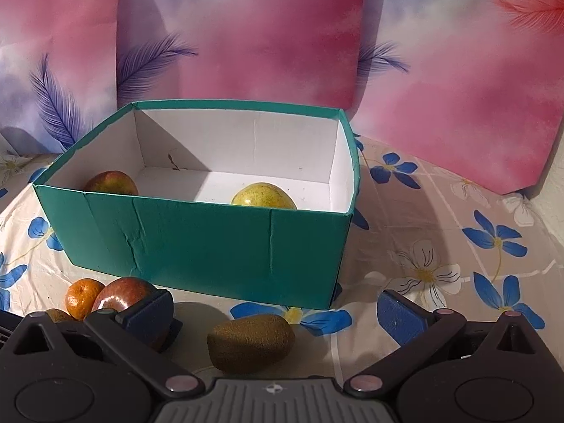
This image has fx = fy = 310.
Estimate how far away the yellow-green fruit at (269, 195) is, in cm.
32.8
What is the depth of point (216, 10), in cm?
40.8
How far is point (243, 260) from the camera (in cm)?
23.7
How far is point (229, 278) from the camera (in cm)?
25.5
